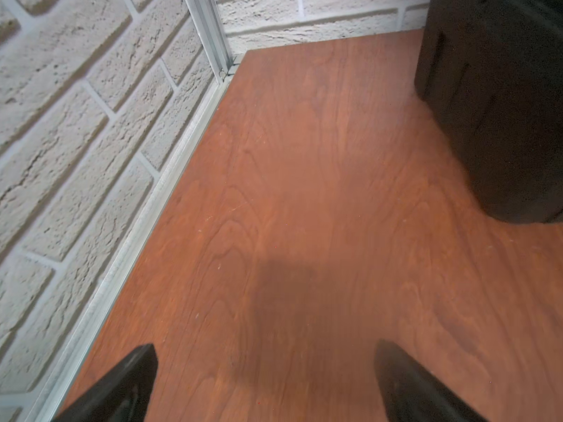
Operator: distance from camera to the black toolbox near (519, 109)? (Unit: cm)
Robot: 14.7cm
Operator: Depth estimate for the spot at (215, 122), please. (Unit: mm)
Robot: 340mm
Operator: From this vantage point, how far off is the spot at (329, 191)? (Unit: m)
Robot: 0.238m
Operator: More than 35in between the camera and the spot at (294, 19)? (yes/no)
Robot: No
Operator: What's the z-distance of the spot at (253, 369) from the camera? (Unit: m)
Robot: 0.169m
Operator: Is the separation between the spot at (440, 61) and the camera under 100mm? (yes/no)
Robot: No
